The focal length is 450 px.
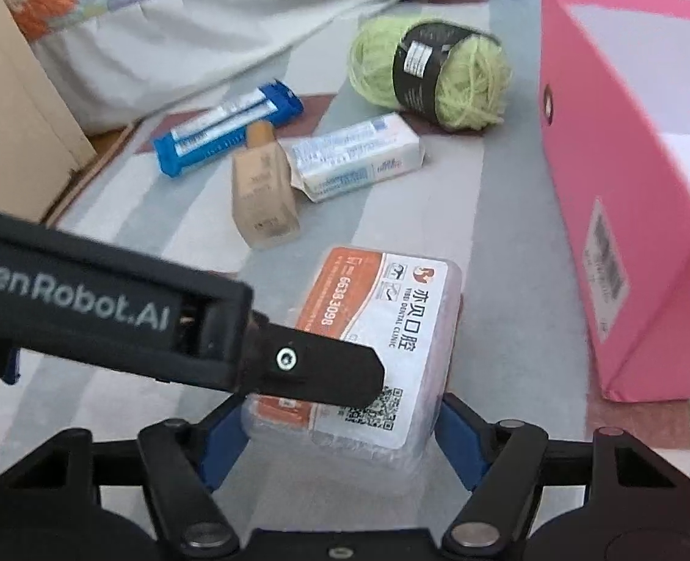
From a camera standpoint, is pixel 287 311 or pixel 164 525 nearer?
pixel 164 525

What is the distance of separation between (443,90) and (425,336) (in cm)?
20.4

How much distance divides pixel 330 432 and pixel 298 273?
151mm

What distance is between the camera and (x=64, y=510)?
54mm

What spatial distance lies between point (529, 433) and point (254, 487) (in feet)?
0.45

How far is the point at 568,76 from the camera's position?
185 mm

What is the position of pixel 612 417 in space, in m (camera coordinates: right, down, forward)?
(0.116, 0.057, 0.165)

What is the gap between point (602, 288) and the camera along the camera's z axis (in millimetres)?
165

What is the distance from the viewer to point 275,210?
26.1cm

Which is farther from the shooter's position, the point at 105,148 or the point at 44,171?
the point at 105,148

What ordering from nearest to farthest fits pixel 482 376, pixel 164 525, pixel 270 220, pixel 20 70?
pixel 164 525 < pixel 482 376 < pixel 270 220 < pixel 20 70

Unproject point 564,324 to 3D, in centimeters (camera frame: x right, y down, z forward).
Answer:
(10.4, 2.0, 19.8)

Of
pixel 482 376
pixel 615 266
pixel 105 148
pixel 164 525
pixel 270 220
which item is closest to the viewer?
pixel 164 525

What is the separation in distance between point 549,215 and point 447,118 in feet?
0.31

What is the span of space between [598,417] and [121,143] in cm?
49.5

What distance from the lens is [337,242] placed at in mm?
265

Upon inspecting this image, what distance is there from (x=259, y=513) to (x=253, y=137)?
0.25 metres

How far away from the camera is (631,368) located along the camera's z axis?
0.14 metres

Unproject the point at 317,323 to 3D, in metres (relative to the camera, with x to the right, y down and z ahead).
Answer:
(-0.008, 0.013, 0.135)

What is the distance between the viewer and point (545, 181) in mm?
258

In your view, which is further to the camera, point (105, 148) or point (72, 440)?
point (105, 148)

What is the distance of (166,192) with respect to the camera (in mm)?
348

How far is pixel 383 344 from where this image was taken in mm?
127
